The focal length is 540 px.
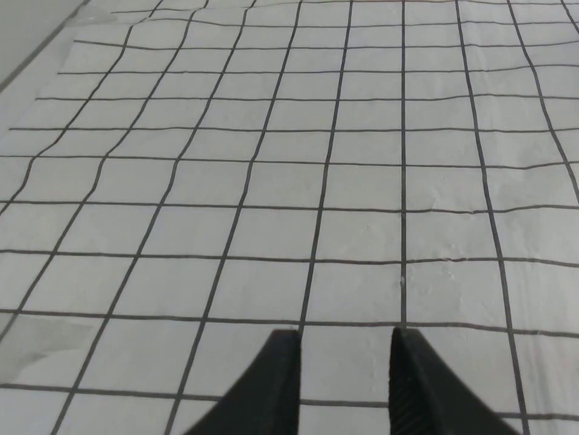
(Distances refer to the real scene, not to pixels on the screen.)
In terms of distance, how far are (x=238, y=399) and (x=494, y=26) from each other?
0.459 metres

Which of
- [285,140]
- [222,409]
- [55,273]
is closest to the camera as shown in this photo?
[222,409]

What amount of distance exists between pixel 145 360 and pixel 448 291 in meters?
0.145

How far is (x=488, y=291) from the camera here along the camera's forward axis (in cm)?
25.8

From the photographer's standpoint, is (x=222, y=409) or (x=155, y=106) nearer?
(x=222, y=409)

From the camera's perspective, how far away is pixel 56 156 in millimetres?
376

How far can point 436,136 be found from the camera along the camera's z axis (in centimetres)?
35.4

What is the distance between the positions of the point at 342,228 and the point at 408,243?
0.121 ft

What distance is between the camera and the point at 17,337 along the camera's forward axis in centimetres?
26.8

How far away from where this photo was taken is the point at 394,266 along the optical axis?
27.6 cm

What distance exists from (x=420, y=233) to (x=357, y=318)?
66 mm

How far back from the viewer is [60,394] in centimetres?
24.2

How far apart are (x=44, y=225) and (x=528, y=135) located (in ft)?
0.990

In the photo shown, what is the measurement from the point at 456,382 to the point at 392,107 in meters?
0.315

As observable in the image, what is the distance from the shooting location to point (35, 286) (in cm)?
29.1

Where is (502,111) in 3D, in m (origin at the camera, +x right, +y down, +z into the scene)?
(0.146, -0.073, 0.368)

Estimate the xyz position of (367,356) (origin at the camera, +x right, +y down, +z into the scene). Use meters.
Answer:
(0.035, 0.062, 0.239)

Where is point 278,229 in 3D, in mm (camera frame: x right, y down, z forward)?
(-6, 7, 305)

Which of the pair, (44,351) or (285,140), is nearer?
(44,351)

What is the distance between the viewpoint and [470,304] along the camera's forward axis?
0.253 meters

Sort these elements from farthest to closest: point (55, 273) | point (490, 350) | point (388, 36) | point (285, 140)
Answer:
1. point (388, 36)
2. point (285, 140)
3. point (55, 273)
4. point (490, 350)

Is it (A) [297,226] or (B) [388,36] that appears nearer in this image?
(A) [297,226]

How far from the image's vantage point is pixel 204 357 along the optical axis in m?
0.248
